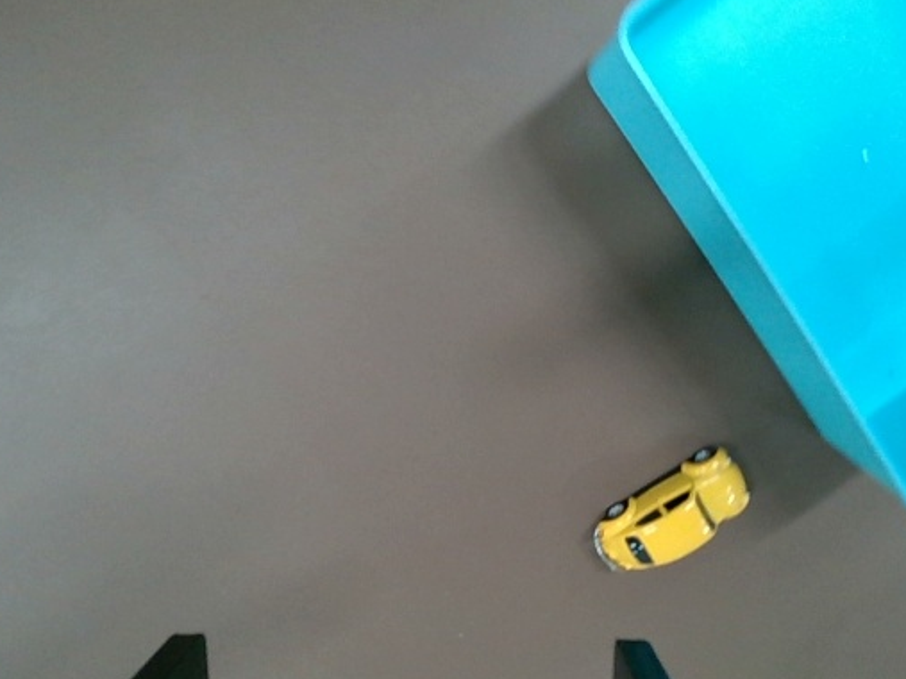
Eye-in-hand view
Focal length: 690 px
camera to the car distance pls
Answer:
around 451 mm
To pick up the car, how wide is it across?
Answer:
around 52 mm
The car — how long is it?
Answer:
around 109 mm
